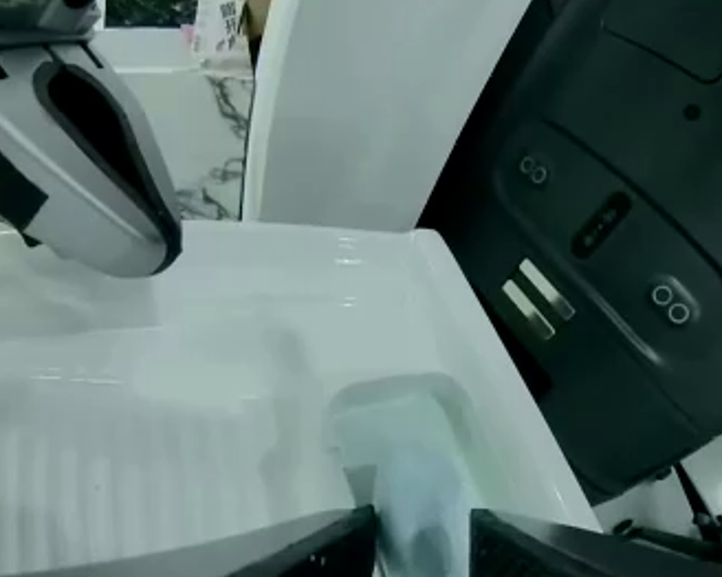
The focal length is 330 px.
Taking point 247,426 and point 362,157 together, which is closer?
point 247,426

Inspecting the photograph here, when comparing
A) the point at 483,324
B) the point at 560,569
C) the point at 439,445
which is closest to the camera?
the point at 560,569

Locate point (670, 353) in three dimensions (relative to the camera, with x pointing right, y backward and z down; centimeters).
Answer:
(32.2, -25.4, 5.6)

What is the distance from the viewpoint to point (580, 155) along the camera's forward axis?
1.081 ft

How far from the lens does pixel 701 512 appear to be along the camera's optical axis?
1.690 ft

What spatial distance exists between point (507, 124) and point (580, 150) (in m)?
0.124

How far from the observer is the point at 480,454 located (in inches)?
5.81

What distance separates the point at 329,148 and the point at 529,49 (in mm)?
303

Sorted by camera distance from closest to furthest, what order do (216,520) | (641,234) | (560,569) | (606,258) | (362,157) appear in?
(560,569)
(216,520)
(641,234)
(606,258)
(362,157)

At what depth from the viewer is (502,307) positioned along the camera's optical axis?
0.442m

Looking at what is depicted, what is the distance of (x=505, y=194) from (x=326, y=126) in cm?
24.4

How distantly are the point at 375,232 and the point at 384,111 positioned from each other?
21.3cm

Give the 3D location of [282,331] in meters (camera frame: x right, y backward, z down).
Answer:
(-0.044, -0.188, 0.023)

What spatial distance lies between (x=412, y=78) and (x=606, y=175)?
0.241m

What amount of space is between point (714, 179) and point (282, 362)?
1.296 ft

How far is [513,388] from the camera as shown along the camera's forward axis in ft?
0.568

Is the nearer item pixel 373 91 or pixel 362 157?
pixel 373 91

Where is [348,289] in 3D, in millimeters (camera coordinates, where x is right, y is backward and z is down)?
(-8, -215, 1)

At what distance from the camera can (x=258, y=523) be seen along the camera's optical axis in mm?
122

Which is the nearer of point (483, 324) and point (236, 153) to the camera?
point (483, 324)

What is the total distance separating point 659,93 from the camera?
0.791ft

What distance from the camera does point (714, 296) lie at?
0.215 meters

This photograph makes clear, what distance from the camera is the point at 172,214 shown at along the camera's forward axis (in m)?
0.133
